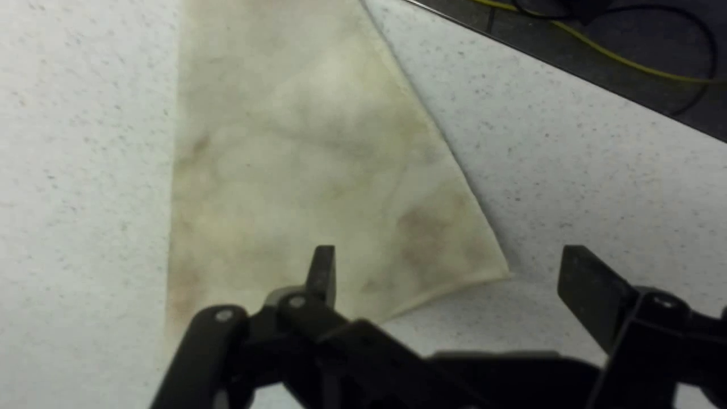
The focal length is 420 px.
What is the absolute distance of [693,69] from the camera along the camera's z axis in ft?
3.167

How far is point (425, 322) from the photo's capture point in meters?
0.267

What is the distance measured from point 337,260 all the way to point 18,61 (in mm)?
204

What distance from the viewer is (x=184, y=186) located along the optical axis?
0.242 meters

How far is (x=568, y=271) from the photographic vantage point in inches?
6.04

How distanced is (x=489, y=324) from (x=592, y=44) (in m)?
0.943

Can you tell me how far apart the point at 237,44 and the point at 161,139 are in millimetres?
71

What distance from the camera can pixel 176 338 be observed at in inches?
11.19

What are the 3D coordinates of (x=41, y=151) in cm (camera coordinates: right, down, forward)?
(-18.8, -3.1, 24.2)

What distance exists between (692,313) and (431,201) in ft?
0.439

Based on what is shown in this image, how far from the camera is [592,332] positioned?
0.448 feet

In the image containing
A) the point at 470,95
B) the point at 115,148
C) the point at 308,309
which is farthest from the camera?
the point at 115,148

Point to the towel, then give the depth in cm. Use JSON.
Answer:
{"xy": [295, 159], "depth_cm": 23.1}

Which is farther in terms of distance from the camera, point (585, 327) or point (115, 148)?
point (115, 148)

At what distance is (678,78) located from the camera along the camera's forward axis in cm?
97.8

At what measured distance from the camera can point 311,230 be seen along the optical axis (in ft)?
0.811

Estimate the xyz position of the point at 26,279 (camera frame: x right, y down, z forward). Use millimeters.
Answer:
(-223, 49, 276)

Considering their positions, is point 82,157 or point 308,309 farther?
point 82,157
